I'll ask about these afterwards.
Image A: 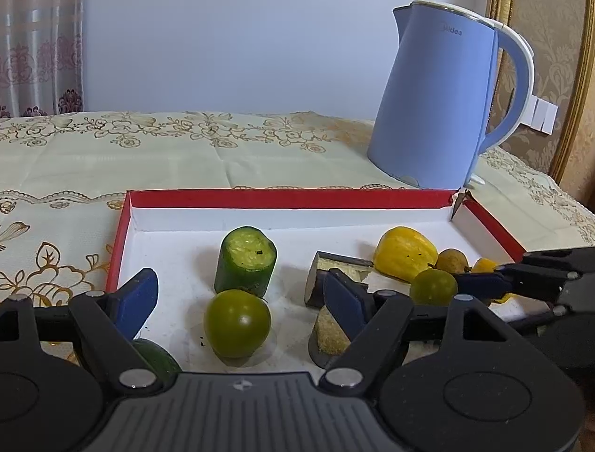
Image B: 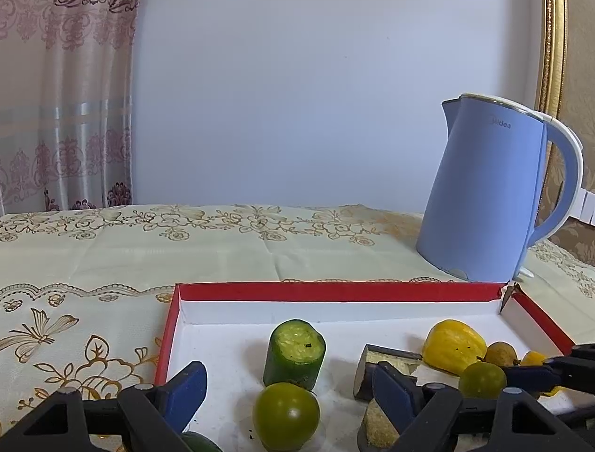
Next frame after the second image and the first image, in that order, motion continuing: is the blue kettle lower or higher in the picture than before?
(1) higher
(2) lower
(1)
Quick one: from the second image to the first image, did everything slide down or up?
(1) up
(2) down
(1)
